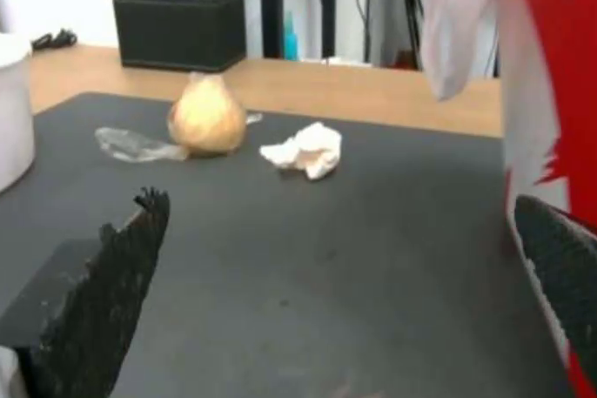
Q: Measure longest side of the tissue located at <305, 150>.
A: 7.2 cm
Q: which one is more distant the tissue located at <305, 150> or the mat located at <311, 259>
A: the tissue
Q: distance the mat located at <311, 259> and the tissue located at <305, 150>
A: 11.5 cm
